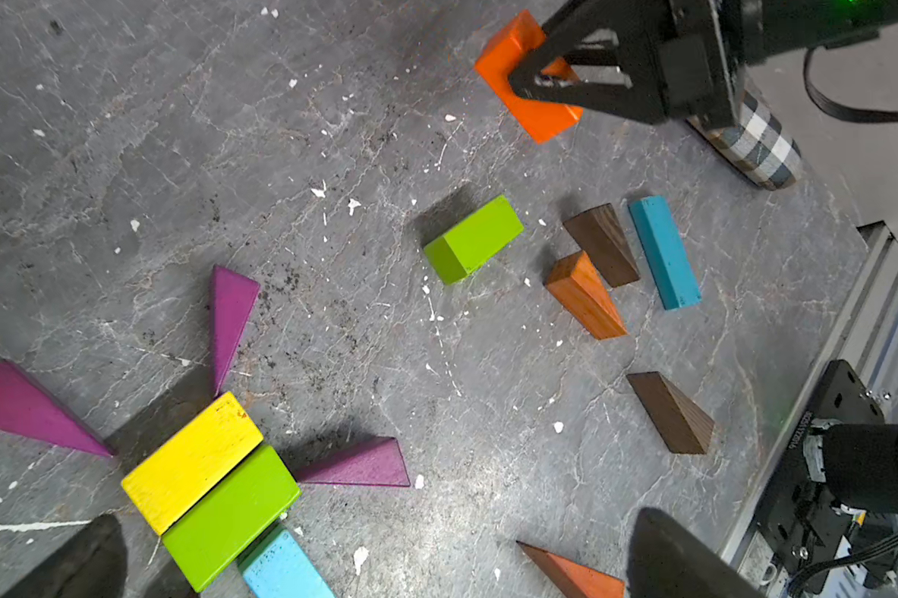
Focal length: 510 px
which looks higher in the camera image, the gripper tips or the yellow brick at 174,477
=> In the camera image, the yellow brick at 174,477 appears higher than the gripper tips.
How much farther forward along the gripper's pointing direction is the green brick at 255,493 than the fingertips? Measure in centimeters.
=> Roughly 10.9 centimeters.
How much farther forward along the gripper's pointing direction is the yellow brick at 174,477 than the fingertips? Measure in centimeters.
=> Roughly 10.5 centimeters.
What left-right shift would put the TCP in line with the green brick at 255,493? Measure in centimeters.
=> Close to 5.8 centimeters left.
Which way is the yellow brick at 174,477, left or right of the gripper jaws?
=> Left, I think.
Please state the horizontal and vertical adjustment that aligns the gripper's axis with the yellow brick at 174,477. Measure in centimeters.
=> The gripper should go 9.3 centimeters left and 10.1 centimeters down.
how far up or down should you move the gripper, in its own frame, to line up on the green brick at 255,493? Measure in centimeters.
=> In the end effector's frame, the vertical correction needed to align with the green brick at 255,493 is 11.6 centimeters down.
